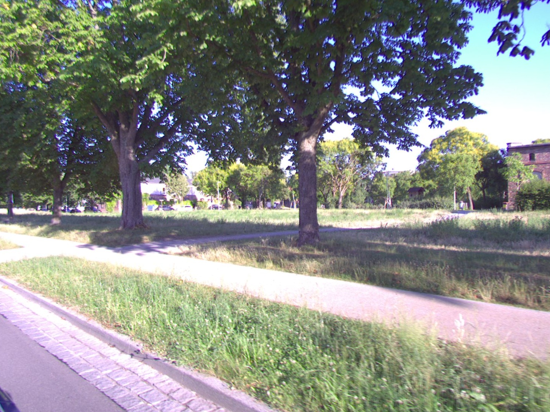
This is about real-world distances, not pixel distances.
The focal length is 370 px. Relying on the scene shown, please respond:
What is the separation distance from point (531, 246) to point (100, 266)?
11.4m

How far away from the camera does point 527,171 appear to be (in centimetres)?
3467

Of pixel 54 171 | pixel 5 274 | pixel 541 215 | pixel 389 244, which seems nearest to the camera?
pixel 5 274

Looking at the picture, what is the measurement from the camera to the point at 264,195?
2451 inches

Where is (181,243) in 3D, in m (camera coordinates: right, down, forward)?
(-3.52, 1.37, 14.09)

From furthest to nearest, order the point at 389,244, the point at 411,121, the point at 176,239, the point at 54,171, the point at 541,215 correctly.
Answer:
1. the point at 541,215
2. the point at 54,171
3. the point at 176,239
4. the point at 389,244
5. the point at 411,121

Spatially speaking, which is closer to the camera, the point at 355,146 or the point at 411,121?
the point at 411,121

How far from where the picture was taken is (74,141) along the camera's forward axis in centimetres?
2452

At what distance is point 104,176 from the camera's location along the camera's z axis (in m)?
23.2

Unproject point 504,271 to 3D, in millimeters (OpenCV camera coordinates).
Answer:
(4006, 1116, 6426)

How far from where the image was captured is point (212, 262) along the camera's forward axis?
9445 millimetres

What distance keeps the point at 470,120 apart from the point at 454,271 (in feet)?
9.51

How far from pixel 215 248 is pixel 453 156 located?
35.7 metres

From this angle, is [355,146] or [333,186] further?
[333,186]

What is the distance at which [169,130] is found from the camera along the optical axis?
16812 mm

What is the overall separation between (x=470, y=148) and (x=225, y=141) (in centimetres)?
3102

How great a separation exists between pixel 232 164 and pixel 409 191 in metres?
45.9

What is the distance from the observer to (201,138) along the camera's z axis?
61.9ft

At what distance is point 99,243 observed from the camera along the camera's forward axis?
49.2 ft

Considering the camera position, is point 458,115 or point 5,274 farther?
point 5,274

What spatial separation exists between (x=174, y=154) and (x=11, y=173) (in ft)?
45.5

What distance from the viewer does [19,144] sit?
21.6m

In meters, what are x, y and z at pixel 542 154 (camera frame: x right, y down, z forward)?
(27.17, -5.03, 37.11)
